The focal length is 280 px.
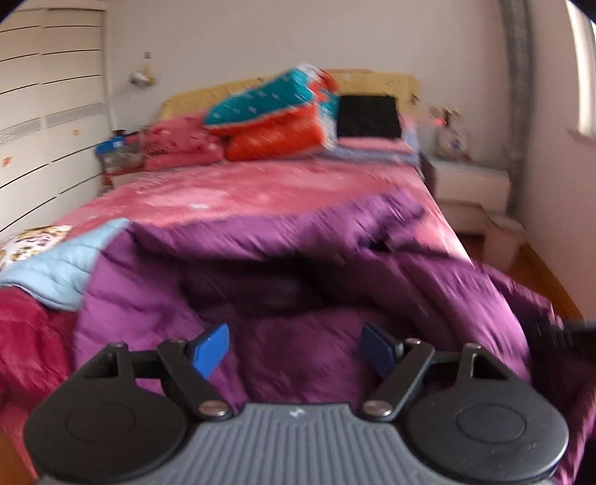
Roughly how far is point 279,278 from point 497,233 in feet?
4.24

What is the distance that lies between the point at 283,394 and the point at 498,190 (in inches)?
63.63

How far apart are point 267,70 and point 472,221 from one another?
163.3cm

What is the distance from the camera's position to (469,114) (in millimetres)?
1353

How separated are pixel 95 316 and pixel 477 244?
1.77 metres

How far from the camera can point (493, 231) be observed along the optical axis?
3.719ft

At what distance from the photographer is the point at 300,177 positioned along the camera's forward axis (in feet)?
3.55

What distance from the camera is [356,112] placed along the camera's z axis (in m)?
1.27

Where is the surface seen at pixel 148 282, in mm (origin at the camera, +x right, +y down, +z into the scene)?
(-179, 26, 308)

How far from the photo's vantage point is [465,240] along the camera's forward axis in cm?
146.0

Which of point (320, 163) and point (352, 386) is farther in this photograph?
point (320, 163)

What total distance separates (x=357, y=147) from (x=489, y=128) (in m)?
1.03

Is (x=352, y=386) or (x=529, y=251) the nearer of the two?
(x=352, y=386)

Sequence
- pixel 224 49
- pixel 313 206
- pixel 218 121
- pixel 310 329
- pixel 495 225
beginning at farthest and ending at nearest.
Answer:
pixel 224 49 → pixel 218 121 → pixel 495 225 → pixel 313 206 → pixel 310 329

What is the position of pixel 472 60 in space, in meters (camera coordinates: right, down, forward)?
(1.142, -1.280, 1.140)

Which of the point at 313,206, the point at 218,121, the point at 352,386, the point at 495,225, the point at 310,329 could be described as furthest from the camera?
the point at 218,121

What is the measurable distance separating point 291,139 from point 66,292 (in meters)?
1.17

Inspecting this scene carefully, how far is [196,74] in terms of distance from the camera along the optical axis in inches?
65.46

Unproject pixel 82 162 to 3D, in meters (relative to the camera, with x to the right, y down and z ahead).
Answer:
(-1.858, -0.872, 1.808)

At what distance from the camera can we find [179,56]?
1595mm

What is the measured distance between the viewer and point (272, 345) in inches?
10.15

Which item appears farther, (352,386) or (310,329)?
(310,329)

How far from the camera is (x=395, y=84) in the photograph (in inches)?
53.67
